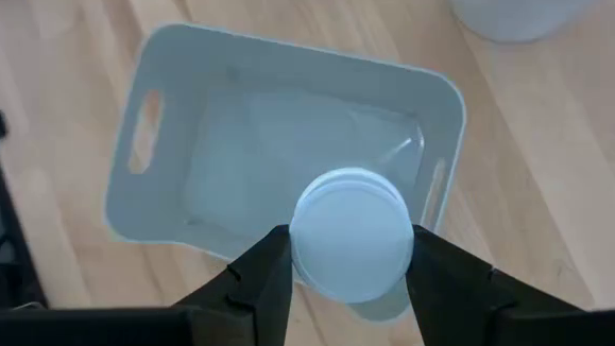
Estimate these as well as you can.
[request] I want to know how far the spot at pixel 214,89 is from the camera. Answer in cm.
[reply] Somewhere near 29 centimetres.
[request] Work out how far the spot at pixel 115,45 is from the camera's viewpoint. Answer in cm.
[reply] Close to 32 centimetres.
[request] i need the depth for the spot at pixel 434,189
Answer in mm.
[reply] Roughly 249 millimetres from the viewpoint.
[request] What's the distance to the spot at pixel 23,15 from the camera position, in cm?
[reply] The depth is 35 centimetres.
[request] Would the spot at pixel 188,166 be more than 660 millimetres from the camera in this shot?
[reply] no
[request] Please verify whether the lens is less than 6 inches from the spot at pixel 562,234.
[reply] no
